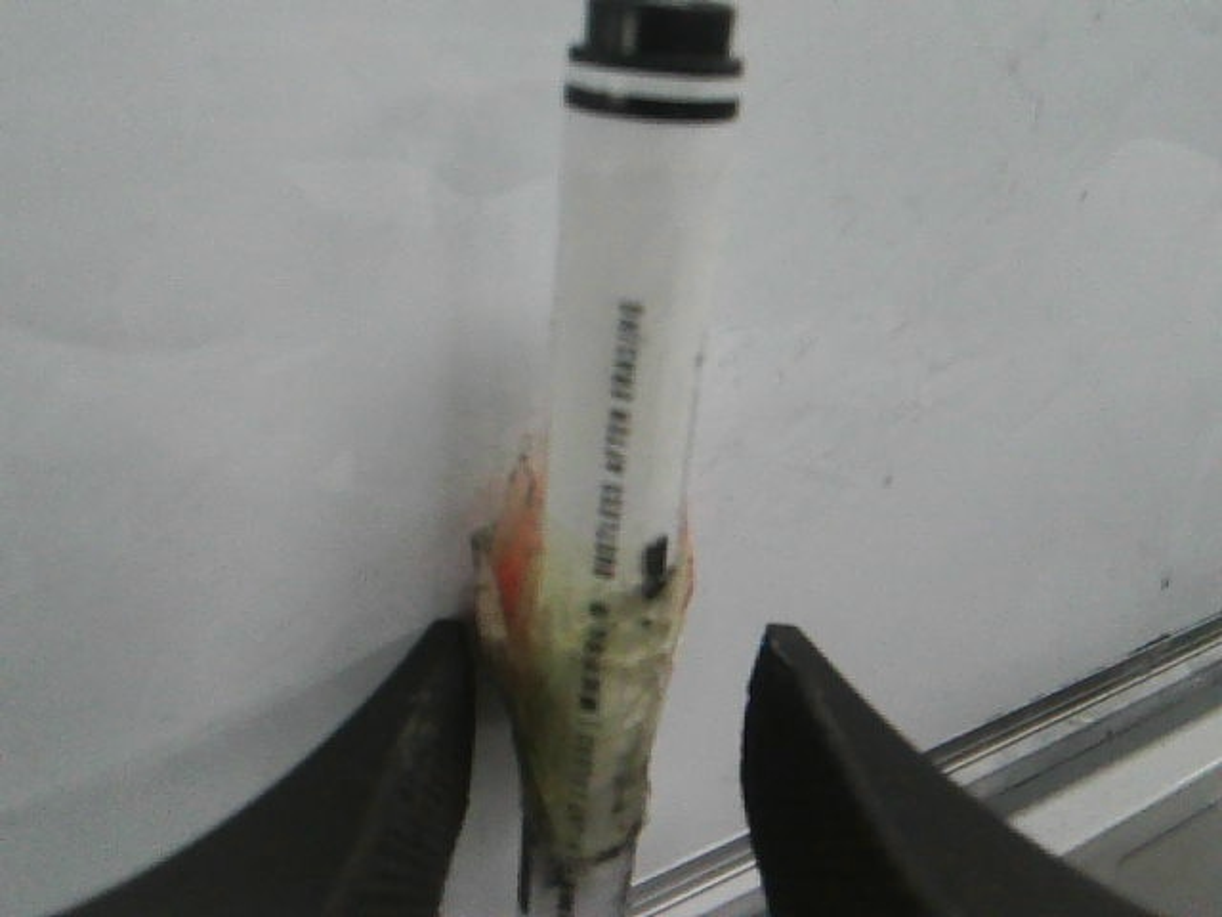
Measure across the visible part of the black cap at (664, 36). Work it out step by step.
Actual span ≈ 1.2 cm
Opposite edges: (587, 33), (731, 39)
Span in pixels = √((731 − 587)² + (39 − 33)²) = 144 px
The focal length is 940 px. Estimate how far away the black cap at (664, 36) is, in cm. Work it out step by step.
Distance = focal length × actual span / span in pixels = 940 × 1.2 / 144 = 7.8 cm
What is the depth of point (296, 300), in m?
0.091
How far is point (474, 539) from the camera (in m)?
0.111
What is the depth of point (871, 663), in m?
0.157
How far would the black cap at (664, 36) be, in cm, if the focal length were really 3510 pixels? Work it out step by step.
Distance = focal length × actual span / span in pixels = 3510 × 1.2 / 144 = 29.2 cm
